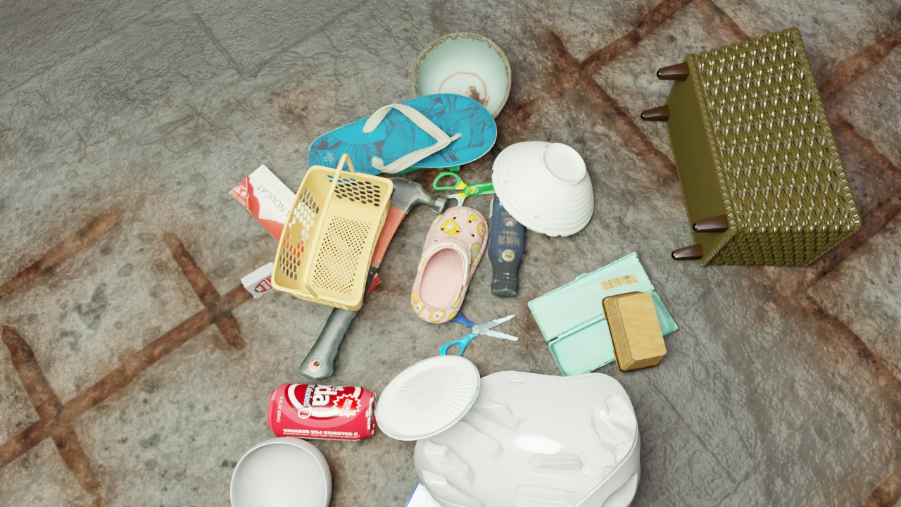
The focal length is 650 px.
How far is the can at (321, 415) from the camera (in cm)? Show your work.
Endpoints: (267, 410), (374, 415)
True size ≈ 15.1 cm
Size in the image = sqrt((374 - 267)^2 + (415 - 410)^2) = 107 px
Depth = focal length * true size / size in the image = 650 * 15.1 / 107 = 91.7 cm
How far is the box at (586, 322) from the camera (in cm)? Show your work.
Endpoints: (547, 346), (656, 292)
True size ≈ 18.1 cm
Size in the image = sqrt((656 - 547)^2 + (346 - 292)^2) = 122 px
Depth = focal length * true size / size in the image = 650 * 18.1 / 122 = 96.4 cm
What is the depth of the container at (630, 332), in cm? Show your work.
Endpoints: (625, 293), (644, 368)
True size ≈ 11.0 cm
Size in the image = sqrt((644 - 625)^2 + (368 - 293)^2) = 77 px
Depth = focal length * true size / size in the image = 650 * 11.0 / 77 = 92.9 cm
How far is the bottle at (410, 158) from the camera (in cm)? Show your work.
Endpoints: (374, 168), (460, 165)
True size ≈ 13.8 cm
Size in the image = sqrt((460 - 374)^2 + (168 - 165)^2) = 86 px
Depth = focal length * true size / size in the image = 650 * 13.8 / 86 = 104.3 cm
